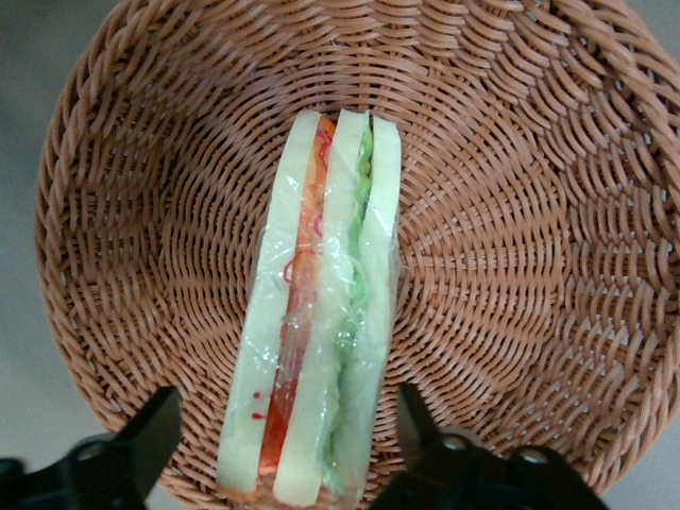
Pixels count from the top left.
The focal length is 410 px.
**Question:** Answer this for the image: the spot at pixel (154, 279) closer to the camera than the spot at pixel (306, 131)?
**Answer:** No

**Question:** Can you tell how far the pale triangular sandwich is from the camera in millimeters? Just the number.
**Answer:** 130

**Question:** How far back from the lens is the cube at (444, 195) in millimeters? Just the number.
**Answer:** Not visible

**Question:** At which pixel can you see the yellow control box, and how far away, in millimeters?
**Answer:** Not visible

